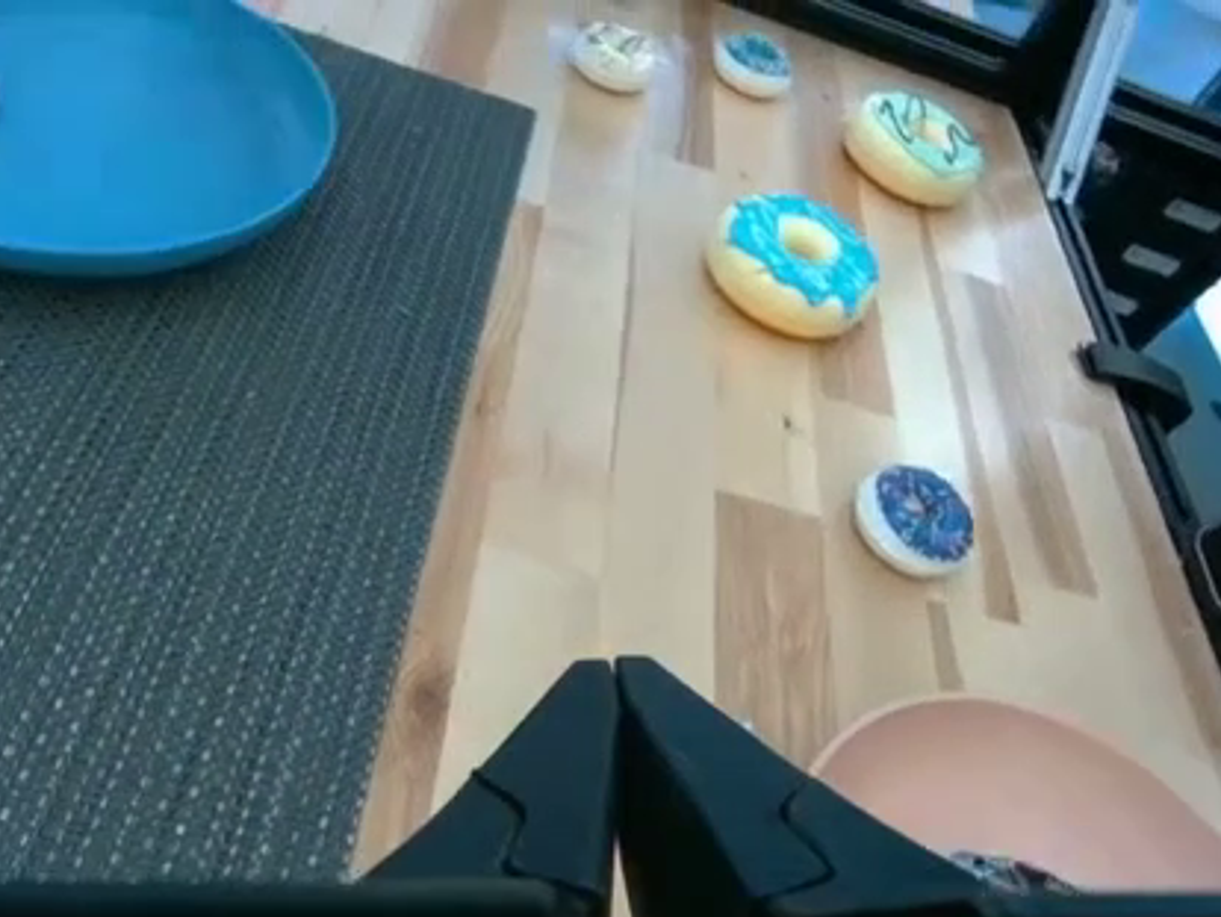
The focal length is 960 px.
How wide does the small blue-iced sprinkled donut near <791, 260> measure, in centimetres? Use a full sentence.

The real-world width of the small blue-iced sprinkled donut near <791, 260> is close to 8.1 centimetres.

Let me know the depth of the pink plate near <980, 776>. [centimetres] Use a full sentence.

The pink plate near <980, 776> is at a depth of 32.4 centimetres.

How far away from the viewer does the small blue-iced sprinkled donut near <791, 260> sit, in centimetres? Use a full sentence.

In camera coordinates, the small blue-iced sprinkled donut near <791, 260> has a depth of 43.7 centimetres.

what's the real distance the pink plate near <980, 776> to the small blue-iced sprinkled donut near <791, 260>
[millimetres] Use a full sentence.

In the real scene, the pink plate near <980, 776> and the small blue-iced sprinkled donut near <791, 260> are separated by 240 millimetres, point to point.

